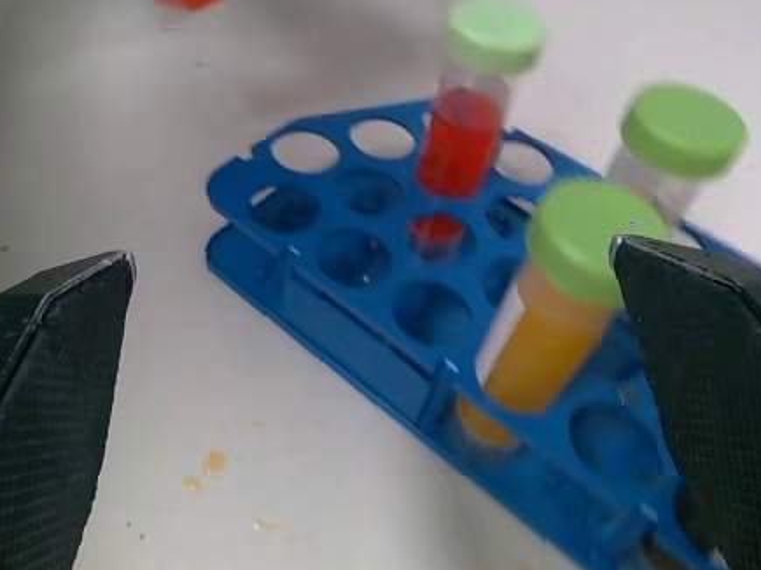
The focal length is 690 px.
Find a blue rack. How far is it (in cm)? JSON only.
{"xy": [315, 249], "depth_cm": 25.1}
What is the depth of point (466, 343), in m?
0.228
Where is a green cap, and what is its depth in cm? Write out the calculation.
Location: (681, 128)
Edge pixels: (631, 105), (734, 157)
Span in the image = √((734 - 631)² + (157 - 105)²) = 115 px
Real span ≈ 3.2 cm
Depth = focal length · real span / span in the image = 690 · 3.2 / 115 = 19.2 cm
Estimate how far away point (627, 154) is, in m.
0.214
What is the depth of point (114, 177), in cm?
32.7
